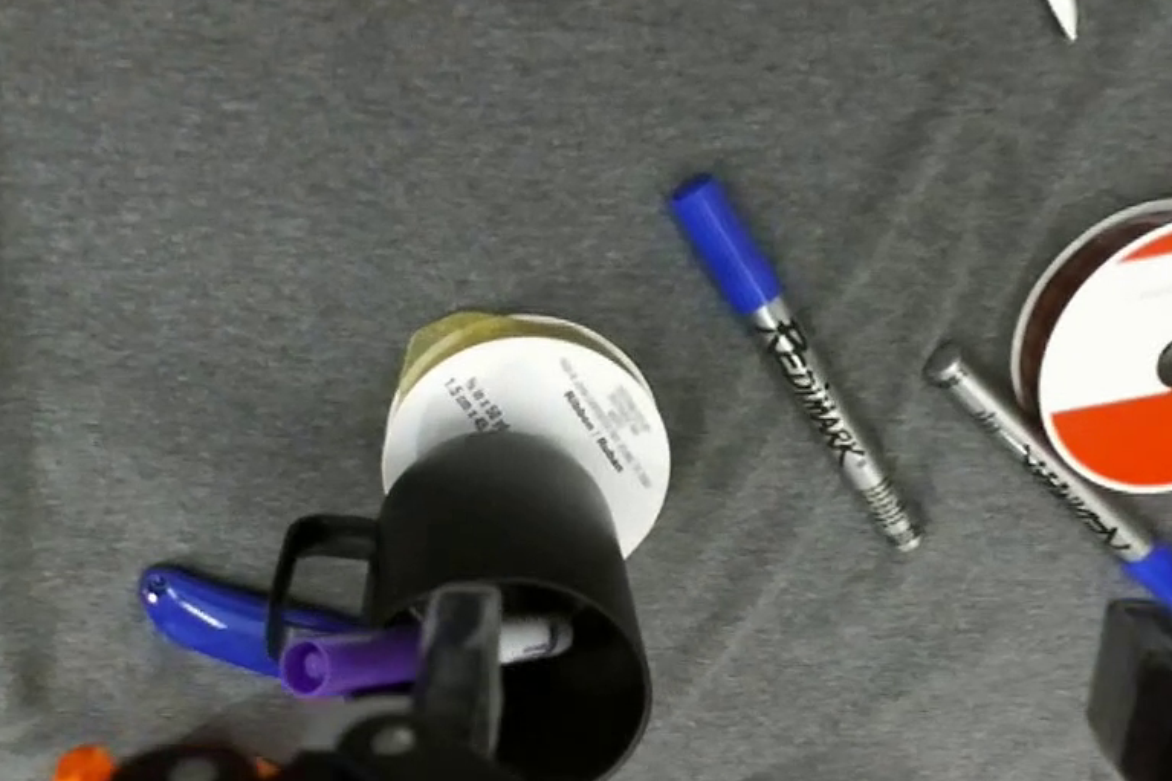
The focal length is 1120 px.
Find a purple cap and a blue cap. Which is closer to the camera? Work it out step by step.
Purple cap: at (344, 662), depth ≈ 26.9 cm
Blue cap: at (703, 211), depth ≈ 37.0 cm
Depths: 26.9 < 37.0
Answer: purple cap
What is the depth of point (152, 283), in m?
0.371
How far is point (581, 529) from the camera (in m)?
0.333
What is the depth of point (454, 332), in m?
0.386
